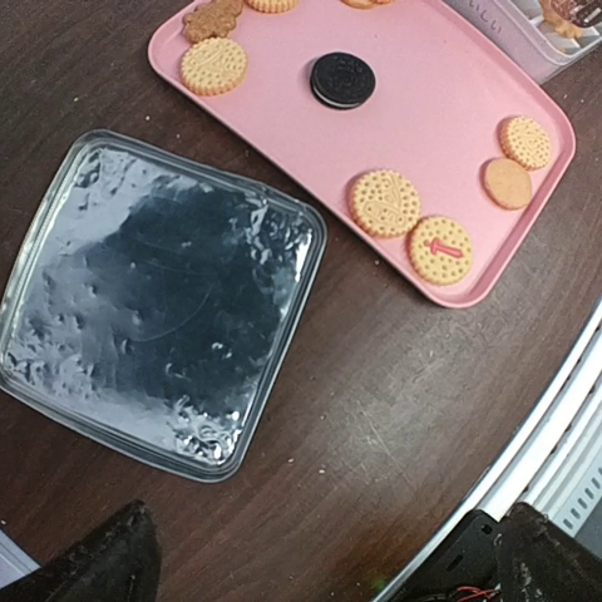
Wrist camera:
In the direction the gripper is pointing, how far off is the black sandwich cookie? Answer in cm. Leave out the unit. 24.7
How far do the fingertips need to slide left or right to match up with the crinkled silver tray near [164, 272]? Answer in cm. Leave out the unit. Positive means right. -10.3
find the forward offset of the crinkled silver tray near [164, 272] from the fingertips along the tool axis
Answer in cm. Leave out the unit. 17.5
the move, not forward, that aims the claw at the black sandwich cookie? Answer in cm. Leave out the unit. Use signs: + is right and up. (0.9, 12.6)
Work out how far the pink tray near [445, 93] is from the camera's viewpoint. Answer in cm. Leave out the unit. 29.1
does the tool need to go right to center on the pink tray near [445, 93]
Reply YES or NO. YES
